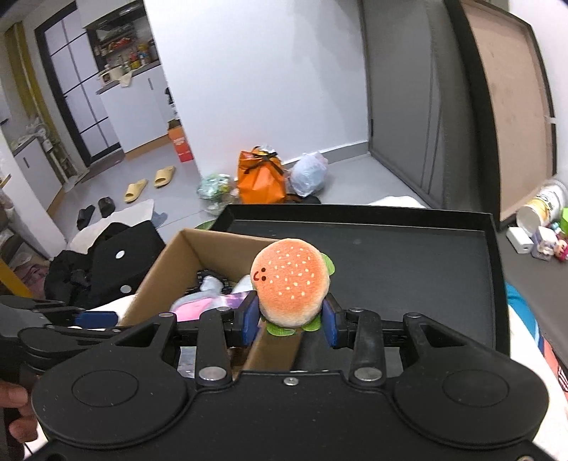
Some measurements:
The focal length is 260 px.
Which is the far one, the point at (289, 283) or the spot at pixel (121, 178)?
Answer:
That's the spot at pixel (121, 178).
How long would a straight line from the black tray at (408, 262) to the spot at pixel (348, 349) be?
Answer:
13.3 centimetres or so.
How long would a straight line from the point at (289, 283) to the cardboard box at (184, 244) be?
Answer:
Best guess: 22.1 centimetres.
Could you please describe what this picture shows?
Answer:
A black gripper holds a round orange item with green edges near an open brown box and a large black tray, with bags and slippers on the floor of a room behind.
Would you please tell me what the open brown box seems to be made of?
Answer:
It seems to be cardboard.
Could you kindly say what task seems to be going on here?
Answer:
Someone seems to be using a gripper to move a soft toy between a box and a tray.
